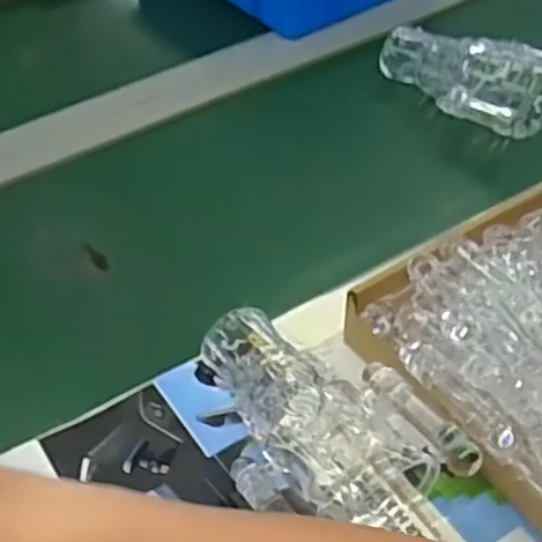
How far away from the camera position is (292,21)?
0.911 meters

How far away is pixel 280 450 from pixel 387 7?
0.666 meters

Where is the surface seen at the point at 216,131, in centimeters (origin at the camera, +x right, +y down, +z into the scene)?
(-5.4, -13.2, 73.7)

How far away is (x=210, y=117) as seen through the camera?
748mm

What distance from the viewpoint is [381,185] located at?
73.8cm

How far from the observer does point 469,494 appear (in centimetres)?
47.9

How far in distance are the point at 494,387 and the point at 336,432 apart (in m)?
0.102

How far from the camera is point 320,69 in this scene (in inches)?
33.54

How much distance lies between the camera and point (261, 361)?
0.493 metres

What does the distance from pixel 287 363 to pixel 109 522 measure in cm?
17.6

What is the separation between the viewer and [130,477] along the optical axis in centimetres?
48.9

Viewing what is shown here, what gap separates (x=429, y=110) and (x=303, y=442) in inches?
18.04

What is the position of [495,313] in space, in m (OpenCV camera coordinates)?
(0.148, 0.030, 0.504)

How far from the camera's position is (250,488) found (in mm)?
461

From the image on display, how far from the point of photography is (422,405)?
486mm

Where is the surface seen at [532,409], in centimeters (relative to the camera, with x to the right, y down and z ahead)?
(16.2, 8.8, 46.8)

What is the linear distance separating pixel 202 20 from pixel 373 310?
24.52 inches
